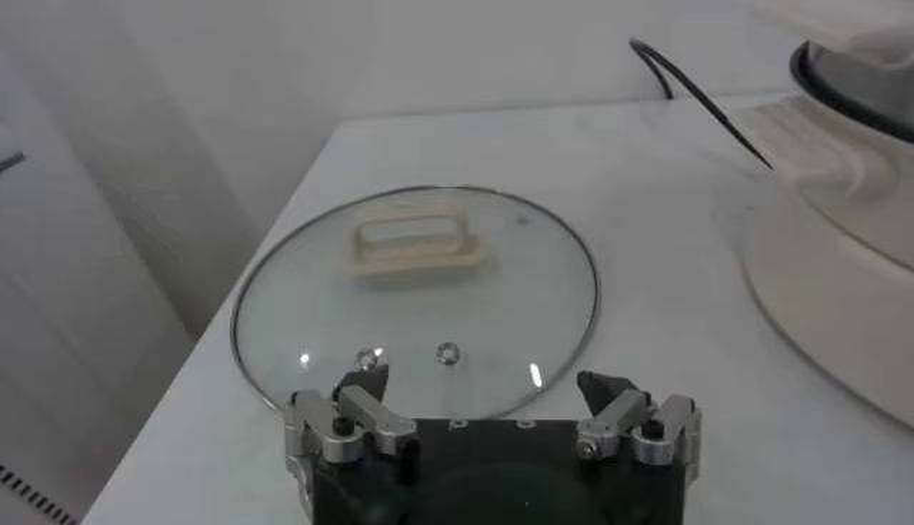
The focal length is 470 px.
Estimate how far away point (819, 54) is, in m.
0.265
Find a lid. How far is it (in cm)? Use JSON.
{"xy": [436, 281], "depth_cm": 36.3}
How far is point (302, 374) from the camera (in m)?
0.305
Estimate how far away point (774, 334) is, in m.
0.308
